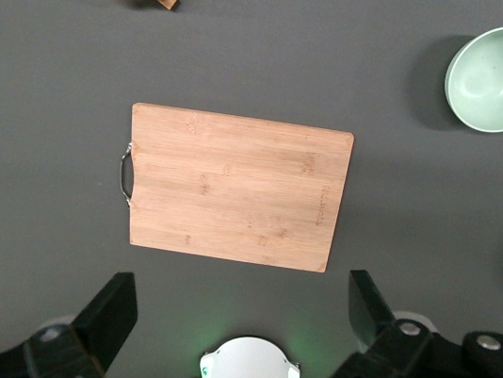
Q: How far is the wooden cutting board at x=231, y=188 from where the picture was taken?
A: 22.4 in.
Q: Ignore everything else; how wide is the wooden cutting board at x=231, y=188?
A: 12.8 in.
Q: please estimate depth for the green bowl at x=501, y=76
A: 20.0 in.
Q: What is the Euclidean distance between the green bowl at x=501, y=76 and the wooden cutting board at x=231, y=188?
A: 16.6 in.
